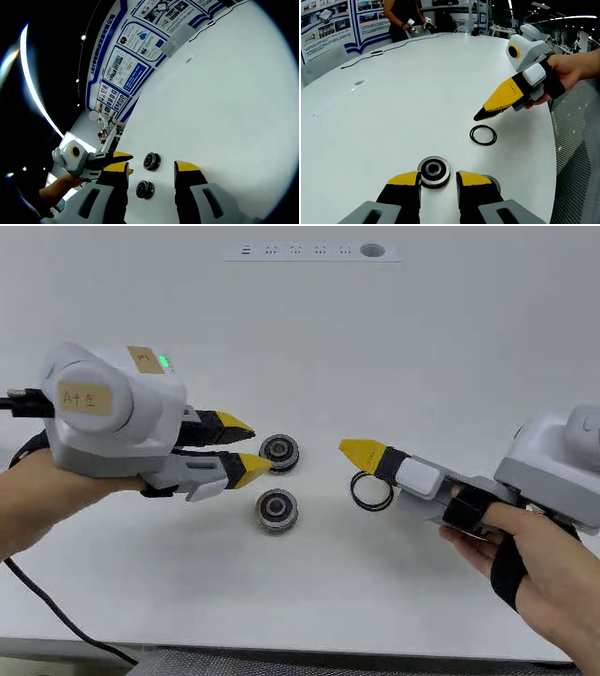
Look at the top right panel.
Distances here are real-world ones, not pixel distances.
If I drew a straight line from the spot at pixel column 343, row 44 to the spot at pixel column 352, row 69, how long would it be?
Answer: 1.561 metres.
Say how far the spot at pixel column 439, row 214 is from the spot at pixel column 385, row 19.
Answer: 2.745 metres.
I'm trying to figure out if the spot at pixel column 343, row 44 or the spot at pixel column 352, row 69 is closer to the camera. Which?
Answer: The spot at pixel column 352, row 69.
